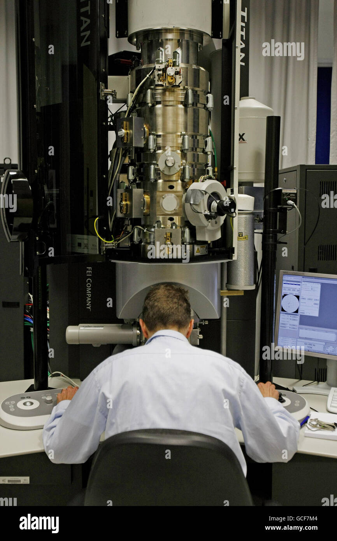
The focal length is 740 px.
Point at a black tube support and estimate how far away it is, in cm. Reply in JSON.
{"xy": [268, 246], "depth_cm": 346.6}
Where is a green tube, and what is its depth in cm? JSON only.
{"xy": [215, 149], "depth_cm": 339.4}
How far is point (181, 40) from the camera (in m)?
3.191
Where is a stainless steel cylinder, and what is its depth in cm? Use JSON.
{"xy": [244, 255], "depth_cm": 342.2}
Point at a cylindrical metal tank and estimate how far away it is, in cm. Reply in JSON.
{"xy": [169, 110], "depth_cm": 315.7}
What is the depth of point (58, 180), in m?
3.254
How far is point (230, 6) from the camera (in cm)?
330.3
